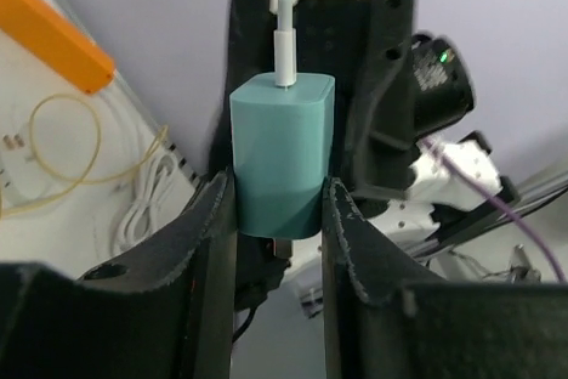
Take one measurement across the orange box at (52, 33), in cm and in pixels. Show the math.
Actual span ≈ 5.7 cm
Endpoints: (35, 55), (65, 18)
Span in pixels = √((65 − 35)² + (55 − 18)²) = 48 px
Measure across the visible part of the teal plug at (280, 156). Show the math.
Actual span ≈ 2.8 cm
Endpoints: (233, 156), (329, 156)
Span in pixels = 329 − 233 = 96 px
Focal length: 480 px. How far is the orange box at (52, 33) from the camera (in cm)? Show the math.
Distance from the camera = focal length × actual span / span in pixels = 480 × 5.7 / 48 = 57.0 cm
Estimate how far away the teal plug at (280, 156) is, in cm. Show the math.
Distance from the camera = focal length × actual span / span in pixels = 480 × 2.8 / 96 = 14.0 cm
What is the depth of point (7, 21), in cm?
53.7
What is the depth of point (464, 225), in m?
0.533
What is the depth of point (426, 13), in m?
0.713
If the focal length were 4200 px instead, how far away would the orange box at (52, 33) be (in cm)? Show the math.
Distance from the camera = focal length × actual span / span in pixels = 4200 × 5.7 / 48 = 498.8 cm
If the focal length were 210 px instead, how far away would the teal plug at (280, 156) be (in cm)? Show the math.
Distance from the camera = focal length × actual span / span in pixels = 210 × 2.8 / 96 = 6.1 cm
